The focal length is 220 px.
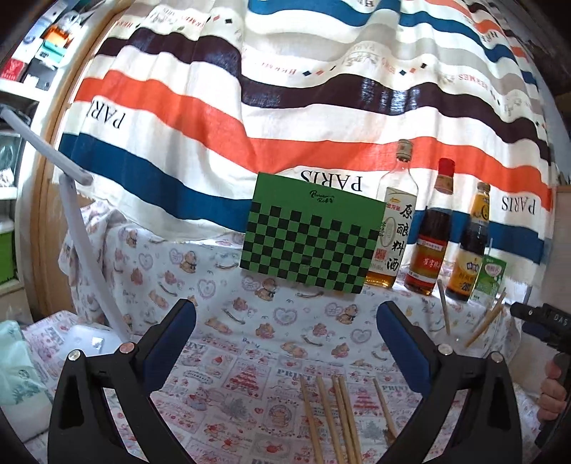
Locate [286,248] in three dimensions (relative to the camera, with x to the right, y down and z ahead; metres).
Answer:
(0.003, 0.013, 0.282)

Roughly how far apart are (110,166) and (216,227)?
0.25 metres

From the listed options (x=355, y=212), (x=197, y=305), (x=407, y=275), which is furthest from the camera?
(x=407, y=275)

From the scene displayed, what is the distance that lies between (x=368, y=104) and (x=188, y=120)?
0.997ft

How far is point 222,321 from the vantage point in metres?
0.33

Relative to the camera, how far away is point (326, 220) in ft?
0.89

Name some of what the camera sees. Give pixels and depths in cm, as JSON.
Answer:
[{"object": "green checkered box", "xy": [311, 239], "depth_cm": 27.8}]

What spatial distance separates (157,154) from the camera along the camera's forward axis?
0.989ft

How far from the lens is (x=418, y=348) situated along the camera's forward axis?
6.5 cm

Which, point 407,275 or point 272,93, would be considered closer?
point 272,93

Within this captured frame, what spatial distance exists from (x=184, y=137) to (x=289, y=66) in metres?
0.25

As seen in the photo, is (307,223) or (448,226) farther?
(448,226)

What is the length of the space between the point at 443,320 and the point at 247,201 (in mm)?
417

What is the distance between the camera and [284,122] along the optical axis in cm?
31.8

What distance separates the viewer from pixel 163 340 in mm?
71

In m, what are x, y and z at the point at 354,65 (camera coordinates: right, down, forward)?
(0.117, -0.288, 0.268)

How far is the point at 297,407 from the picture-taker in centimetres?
21.8

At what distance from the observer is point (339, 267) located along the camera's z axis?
28.1cm
